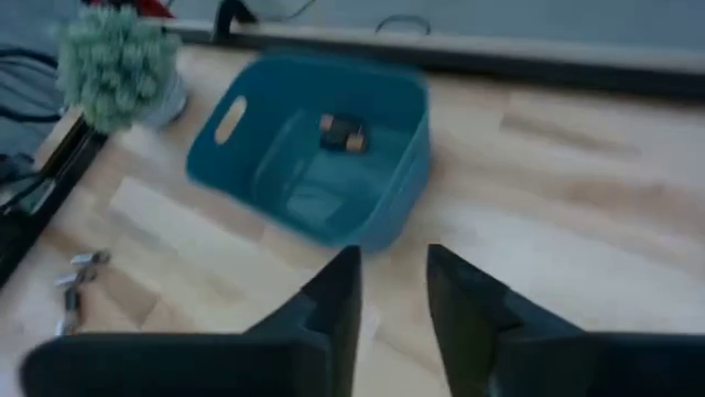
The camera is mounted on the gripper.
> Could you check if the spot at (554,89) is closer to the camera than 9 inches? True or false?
false
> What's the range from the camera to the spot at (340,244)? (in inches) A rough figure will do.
I'd say 9 inches.
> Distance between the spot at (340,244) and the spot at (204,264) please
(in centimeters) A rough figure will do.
Around 21 centimeters.
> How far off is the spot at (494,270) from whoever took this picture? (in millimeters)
Depth: 264 millimeters.
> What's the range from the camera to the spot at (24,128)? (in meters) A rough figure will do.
Roughly 1.14 meters.
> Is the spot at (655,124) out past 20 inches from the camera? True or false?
false
